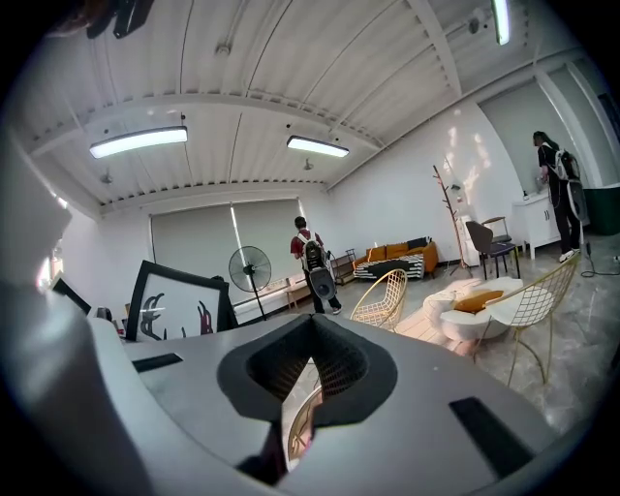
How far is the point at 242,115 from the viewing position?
4.767 ft

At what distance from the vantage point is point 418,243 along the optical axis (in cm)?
262.3

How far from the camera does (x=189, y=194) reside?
2.400 m

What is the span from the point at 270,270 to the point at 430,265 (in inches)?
112.90

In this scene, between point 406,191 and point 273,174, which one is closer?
point 406,191

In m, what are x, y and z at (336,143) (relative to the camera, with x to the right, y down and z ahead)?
(0.516, -1.974, 2.600)

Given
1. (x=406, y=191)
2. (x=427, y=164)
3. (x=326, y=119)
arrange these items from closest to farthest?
(x=326, y=119)
(x=427, y=164)
(x=406, y=191)

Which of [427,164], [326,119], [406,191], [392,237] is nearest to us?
[326,119]

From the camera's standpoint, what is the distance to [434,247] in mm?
2350

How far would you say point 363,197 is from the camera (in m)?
3.545

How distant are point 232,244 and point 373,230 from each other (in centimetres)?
336.1

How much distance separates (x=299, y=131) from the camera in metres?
2.064

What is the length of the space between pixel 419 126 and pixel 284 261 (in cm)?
416.7

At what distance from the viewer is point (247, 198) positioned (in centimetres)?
327.6

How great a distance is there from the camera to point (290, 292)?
2814mm

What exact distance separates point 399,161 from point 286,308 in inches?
157.23

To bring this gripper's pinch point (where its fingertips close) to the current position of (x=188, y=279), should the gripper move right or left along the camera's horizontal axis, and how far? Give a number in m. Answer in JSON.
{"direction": "left", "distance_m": 0.186}

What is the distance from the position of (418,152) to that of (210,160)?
3825mm

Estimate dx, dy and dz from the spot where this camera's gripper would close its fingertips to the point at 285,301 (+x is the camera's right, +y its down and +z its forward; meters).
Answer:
(-0.550, 1.241, 2.941)

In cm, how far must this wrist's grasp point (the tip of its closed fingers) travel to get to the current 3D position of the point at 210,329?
19.7

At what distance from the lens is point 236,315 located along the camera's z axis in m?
2.480

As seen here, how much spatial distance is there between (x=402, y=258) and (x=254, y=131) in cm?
338.5

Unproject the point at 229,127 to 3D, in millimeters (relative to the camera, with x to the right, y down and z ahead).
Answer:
(-1116, -1574, 1549)

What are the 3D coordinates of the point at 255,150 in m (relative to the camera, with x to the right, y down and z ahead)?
(-0.958, -1.585, 2.209)

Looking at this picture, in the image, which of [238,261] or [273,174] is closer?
[238,261]

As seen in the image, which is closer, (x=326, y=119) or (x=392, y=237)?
(x=326, y=119)

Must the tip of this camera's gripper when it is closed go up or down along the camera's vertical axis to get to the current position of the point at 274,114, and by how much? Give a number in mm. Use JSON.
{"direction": "up", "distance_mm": 1622}
